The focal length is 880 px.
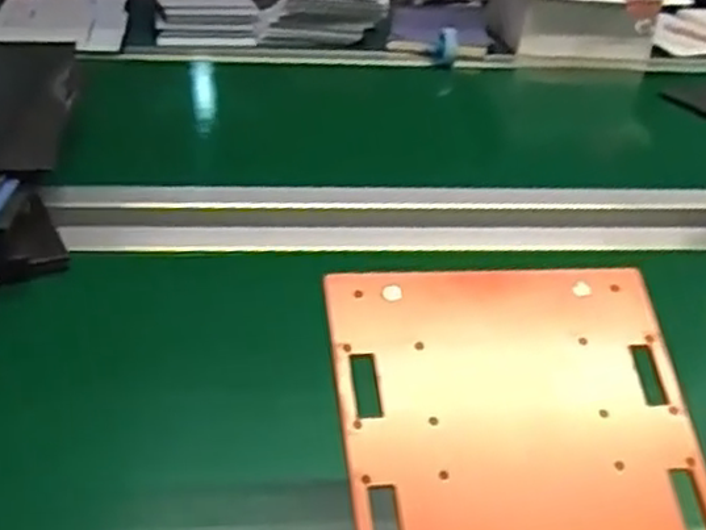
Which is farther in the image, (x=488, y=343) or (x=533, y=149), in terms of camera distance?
(x=533, y=149)

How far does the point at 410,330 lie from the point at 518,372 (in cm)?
5.2

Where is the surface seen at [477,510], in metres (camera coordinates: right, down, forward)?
(0.052, 0.103, 0.377)

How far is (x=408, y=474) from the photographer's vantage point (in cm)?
37.6

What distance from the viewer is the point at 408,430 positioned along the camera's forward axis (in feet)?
1.267

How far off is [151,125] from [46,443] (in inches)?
22.81

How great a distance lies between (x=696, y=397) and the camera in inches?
36.12

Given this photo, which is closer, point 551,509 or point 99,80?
point 551,509

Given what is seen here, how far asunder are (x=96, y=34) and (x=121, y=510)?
707mm

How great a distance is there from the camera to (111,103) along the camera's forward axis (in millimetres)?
1096

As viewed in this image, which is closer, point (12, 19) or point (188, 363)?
point (188, 363)

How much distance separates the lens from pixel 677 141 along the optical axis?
1.336m

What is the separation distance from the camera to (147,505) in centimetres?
72.5

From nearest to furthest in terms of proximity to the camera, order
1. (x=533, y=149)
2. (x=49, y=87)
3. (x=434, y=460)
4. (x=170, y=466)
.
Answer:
(x=434, y=460) < (x=170, y=466) < (x=49, y=87) < (x=533, y=149)

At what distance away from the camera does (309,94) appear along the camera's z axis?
4.095 ft

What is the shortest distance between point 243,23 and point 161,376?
68.4 centimetres

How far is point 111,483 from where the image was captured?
2.334 ft

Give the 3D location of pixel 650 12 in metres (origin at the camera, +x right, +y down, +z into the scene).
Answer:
(0.391, -0.334, 1.193)

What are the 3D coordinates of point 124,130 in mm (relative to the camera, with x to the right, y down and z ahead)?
(-296, -174, 1116)

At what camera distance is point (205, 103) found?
119.4 cm

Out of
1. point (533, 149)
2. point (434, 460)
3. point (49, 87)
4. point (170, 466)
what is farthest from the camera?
point (533, 149)

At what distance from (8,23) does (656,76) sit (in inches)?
36.30

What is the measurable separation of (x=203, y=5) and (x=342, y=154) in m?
0.301
